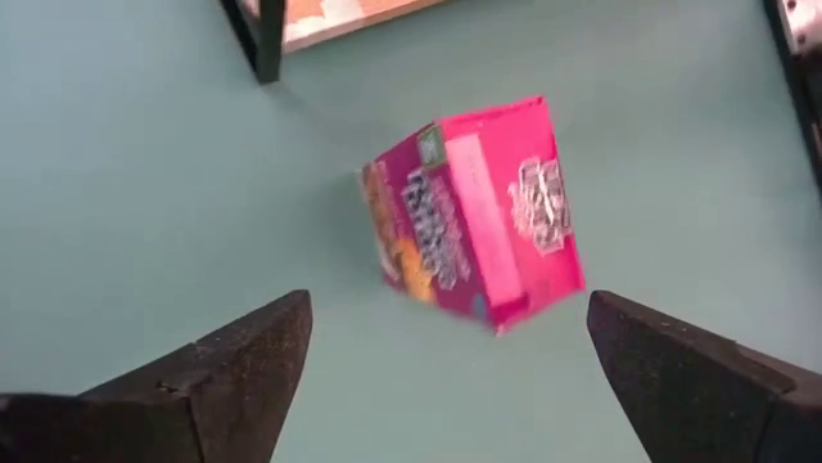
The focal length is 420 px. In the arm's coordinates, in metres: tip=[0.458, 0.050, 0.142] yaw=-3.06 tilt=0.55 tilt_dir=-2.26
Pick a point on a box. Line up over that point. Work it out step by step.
Box: pixel (475, 212)
Where the gripper would land: (340, 277)
Error right in the picture ≈ 0.016 m
Error up in the picture ≈ 0.027 m
Picture right, in the arm's axes = (cos(yaw), sin(yaw)) = (cos(-3.06), sin(-3.06)) = (-0.997, -0.082)
Picture up, in the arm's axes = (-sin(yaw), cos(yaw)) = (0.082, -0.997)
Move = error right * picture right + error up * picture up = 0.016 * (-0.997, -0.082) + 0.027 * (0.082, -0.997) = (-0.014, -0.028) m
New position = tip + move = (0.458, 0.050) + (-0.014, -0.028) = (0.444, 0.022) m
Distance to move = sqrt((-0.014)^2 + (-0.028)^2) = 0.031 m
Lined up before moving (within 0.02 m)? 0.031 >= 0.02, so no
